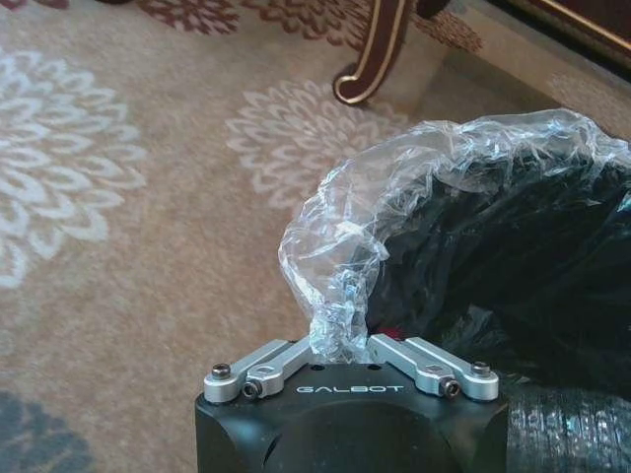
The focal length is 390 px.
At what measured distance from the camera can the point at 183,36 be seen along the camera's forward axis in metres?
0.778

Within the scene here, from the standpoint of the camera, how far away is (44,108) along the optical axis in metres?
0.563

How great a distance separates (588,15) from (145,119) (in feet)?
2.256

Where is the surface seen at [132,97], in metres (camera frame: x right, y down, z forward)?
(-0.304, -0.239, 0.635)

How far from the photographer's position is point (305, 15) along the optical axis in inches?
39.55

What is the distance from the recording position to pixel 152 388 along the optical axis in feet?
1.310

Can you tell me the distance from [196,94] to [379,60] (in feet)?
1.136

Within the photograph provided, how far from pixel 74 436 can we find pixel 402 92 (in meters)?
0.898

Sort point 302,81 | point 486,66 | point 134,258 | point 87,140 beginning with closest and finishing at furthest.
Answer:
1. point 134,258
2. point 87,140
3. point 302,81
4. point 486,66

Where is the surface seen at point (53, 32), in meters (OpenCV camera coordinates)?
(-0.453, -0.361, 0.662)

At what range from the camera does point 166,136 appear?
60.7 centimetres

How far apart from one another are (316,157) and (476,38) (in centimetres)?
98.9

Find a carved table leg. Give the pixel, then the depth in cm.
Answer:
(380,50), 72.5 cm

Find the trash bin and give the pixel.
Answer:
(514, 256)

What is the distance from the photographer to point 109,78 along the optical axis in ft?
2.104

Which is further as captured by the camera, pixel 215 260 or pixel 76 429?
pixel 215 260

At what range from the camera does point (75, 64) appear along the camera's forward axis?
0.635 m

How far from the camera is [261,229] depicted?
1.846 feet

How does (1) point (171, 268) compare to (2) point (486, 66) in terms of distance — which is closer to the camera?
(1) point (171, 268)
